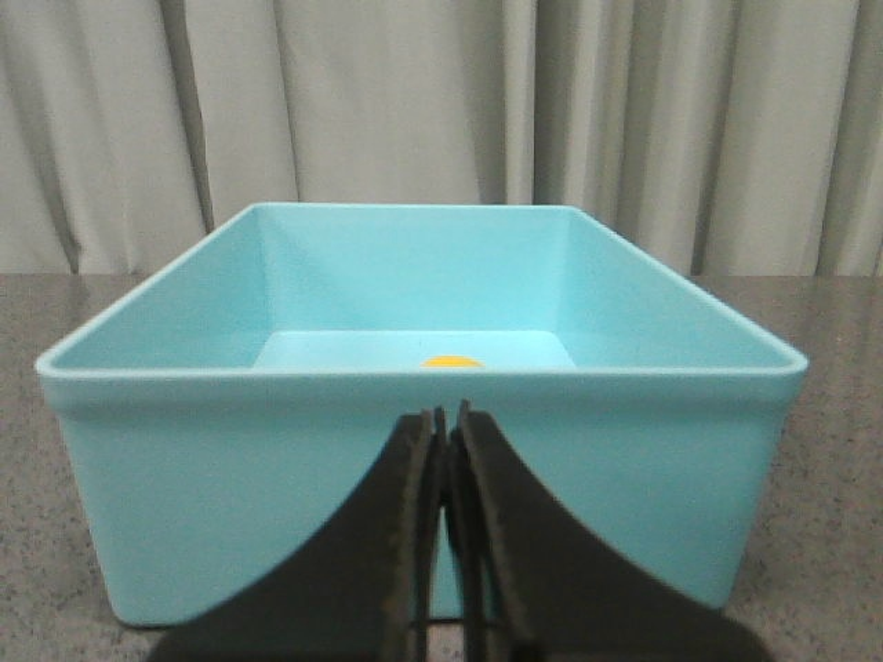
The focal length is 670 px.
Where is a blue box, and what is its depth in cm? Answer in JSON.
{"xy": [225, 403], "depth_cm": 20.2}
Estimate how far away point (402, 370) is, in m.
0.204
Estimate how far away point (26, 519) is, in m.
0.299
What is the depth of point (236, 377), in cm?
19.9
